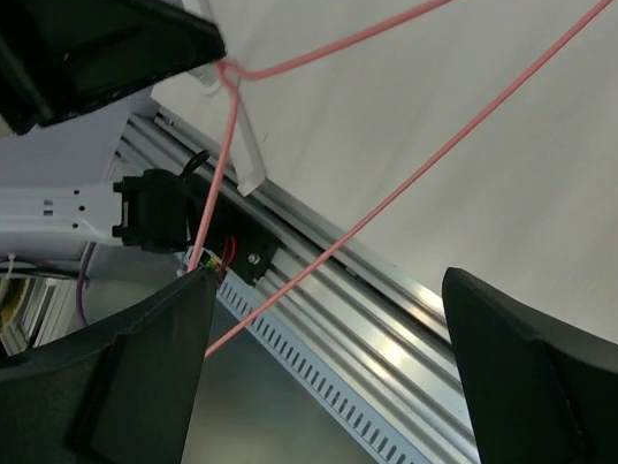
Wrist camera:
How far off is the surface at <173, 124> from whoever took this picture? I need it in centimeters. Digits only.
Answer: 72.8
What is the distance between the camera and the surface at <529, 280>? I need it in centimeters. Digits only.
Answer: 37.3
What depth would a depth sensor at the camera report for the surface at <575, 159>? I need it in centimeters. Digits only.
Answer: 35.8
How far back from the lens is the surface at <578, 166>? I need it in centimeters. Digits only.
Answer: 35.7
